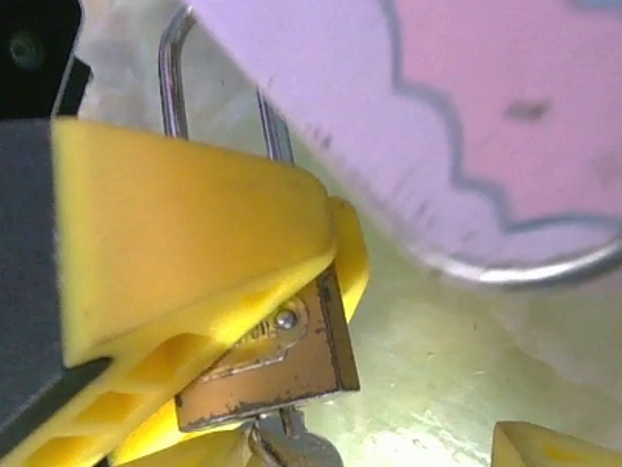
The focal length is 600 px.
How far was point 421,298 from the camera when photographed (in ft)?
0.425

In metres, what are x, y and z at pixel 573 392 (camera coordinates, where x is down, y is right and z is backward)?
(0.029, 0.048, -0.106)

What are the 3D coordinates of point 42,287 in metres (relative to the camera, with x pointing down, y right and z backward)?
(0.007, -0.033, -0.078)

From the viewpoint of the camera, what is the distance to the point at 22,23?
14.5cm

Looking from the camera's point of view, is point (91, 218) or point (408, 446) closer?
point (91, 218)

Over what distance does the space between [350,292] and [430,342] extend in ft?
0.116

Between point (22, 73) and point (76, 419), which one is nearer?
point (76, 419)

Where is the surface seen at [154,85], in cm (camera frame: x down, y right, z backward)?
(-5.1, -5.3, -20.9)

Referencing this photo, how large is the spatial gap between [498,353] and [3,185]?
0.295 feet

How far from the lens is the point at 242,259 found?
8.2 centimetres

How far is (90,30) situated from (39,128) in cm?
18.0

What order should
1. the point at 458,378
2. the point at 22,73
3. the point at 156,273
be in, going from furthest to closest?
the point at 22,73 > the point at 458,378 > the point at 156,273

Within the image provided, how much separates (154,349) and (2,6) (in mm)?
99

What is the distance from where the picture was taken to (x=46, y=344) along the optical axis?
7.5cm

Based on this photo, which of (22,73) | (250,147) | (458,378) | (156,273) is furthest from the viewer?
(250,147)

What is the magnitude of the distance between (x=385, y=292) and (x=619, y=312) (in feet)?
0.167

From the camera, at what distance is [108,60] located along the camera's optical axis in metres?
0.232

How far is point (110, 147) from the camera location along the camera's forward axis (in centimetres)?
8.4

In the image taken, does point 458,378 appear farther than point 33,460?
Yes

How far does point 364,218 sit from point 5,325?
0.271ft

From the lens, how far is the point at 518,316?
0.374ft

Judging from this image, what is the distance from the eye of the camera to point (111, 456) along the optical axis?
10.5 cm

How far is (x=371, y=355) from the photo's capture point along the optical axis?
0.450ft
